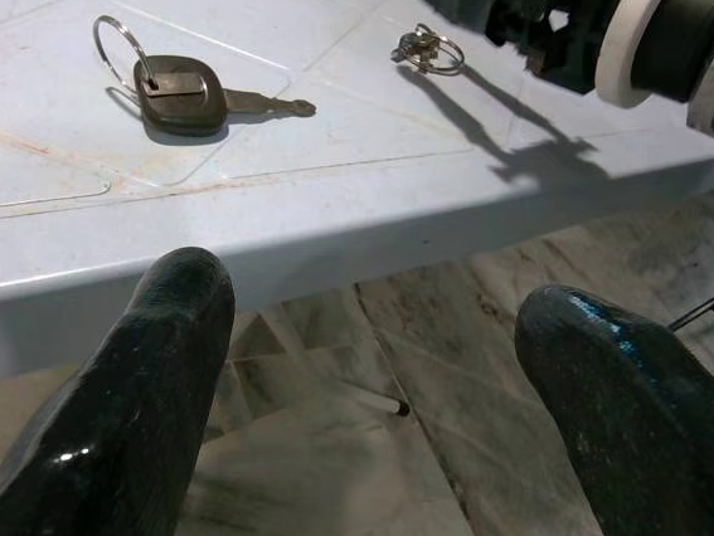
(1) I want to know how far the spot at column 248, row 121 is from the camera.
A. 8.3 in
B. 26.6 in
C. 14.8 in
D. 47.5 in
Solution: A
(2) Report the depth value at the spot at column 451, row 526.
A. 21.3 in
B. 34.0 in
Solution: B
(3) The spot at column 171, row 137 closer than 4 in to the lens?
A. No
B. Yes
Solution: A
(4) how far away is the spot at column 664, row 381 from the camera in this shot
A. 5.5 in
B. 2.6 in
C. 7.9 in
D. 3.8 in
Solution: B
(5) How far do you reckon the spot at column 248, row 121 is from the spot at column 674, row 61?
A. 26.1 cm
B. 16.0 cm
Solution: B
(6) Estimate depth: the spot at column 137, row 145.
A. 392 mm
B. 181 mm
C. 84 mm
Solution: B
